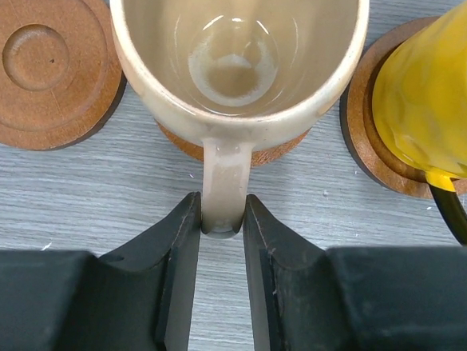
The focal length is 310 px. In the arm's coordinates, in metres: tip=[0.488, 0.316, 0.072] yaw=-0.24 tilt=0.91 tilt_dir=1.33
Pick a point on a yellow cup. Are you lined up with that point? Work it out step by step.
Yellow cup: pixel (429, 89)
Where the gripper would land if lowered straight down: (221, 200)
Gap right in the picture ≈ 0.085 m
Gap up in the picture ≈ 0.047 m
Picture right, in the arm's axes = (cos(yaw), sin(yaw)) = (cos(-0.24), sin(-0.24)) = (0.971, -0.238)
Picture up, in the arm's axes = (-sin(yaw), cos(yaw)) = (0.238, 0.971)
Move = gap right × picture right + gap up × picture up = 0.085 × (0.971, -0.238) + 0.047 × (0.238, 0.971) = (0.094, 0.025) m
Goal = tip + move = (0.488, 0.316) + (0.094, 0.025) = (0.582, 0.341) m
Distance to move = √(0.094² + 0.025²) = 0.097 m
Lined up (within 0.02 m)? 0.097 ≥ 0.02, so no
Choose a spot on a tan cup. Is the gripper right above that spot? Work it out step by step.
Tan cup: pixel (238, 55)
Where the gripper would land if lowered straight down: (221, 200)
Gap right in the picture ≈ 0.009 m
Gap up in the picture ≈ 0.080 m
Picture right, in the arm's axes = (cos(yaw), sin(yaw)) = (cos(-0.24), sin(-0.24)) = (0.971, -0.238)
Picture up, in the arm's axes = (-sin(yaw), cos(yaw)) = (0.238, 0.971)
Move = gap right × picture right + gap up × picture up = 0.009 × (0.971, -0.238) + 0.080 × (0.238, 0.971) = (0.028, 0.076) m
Goal = tip + move = (0.488, 0.316) + (0.028, 0.076) = (0.516, 0.392) m
Distance to move = √(0.028² + 0.076²) = 0.081 m
Lined up (within 0.02 m)? 0.081 ≥ 0.02, so no
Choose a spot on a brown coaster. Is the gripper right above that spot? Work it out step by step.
Brown coaster: pixel (49, 82)
Where the gripper would land if lowered straight down: (221, 200)
Gap right in the picture ≈ -0.105 m
Gap up in the picture ≈ 0.069 m
Picture right, in the arm's axes = (cos(yaw), sin(yaw)) = (cos(-0.24), sin(-0.24)) = (0.971, -0.238)
Picture up, in the arm's axes = (-sin(yaw), cos(yaw)) = (0.238, 0.971)
Move = gap right × picture right + gap up × picture up = -0.105 × (0.971, -0.238) + 0.069 × (0.238, 0.971) = (-0.086, 0.092) m
Goal = tip + move = (0.488, 0.316) + (-0.086, 0.092) = (0.402, 0.408) m
Distance to move = √((-0.086)² + 0.092²) = 0.126 m
Lined up (within 0.02 m)? 0.126 ≥ 0.02, so no
